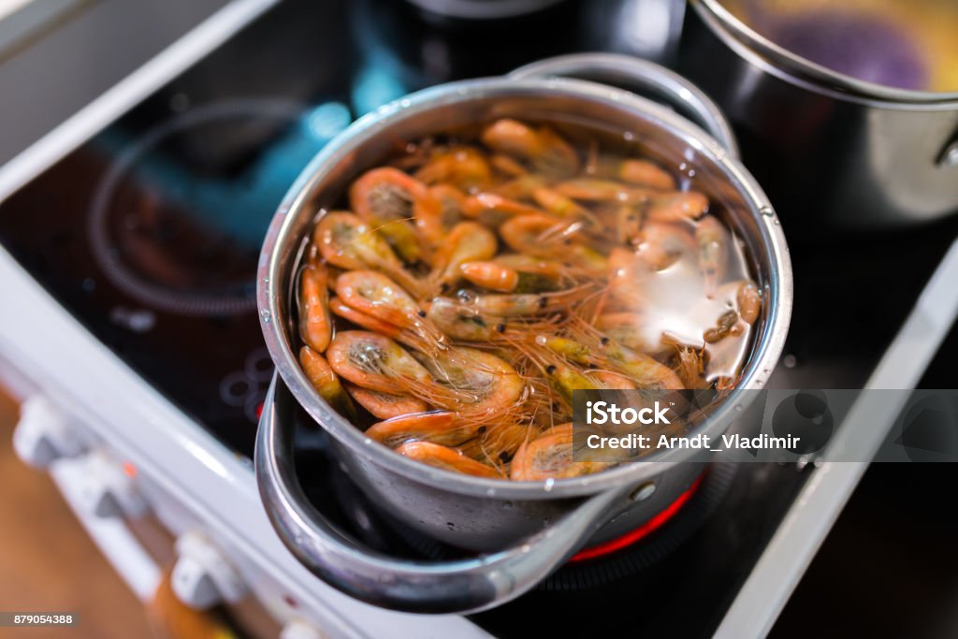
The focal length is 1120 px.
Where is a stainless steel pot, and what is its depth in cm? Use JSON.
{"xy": [481, 500], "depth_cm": 39.5}
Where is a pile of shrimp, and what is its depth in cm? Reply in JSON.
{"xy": [503, 296], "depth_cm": 47.6}
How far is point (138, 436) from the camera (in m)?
0.489
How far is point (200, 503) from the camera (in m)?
0.479
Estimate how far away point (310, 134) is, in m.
0.598
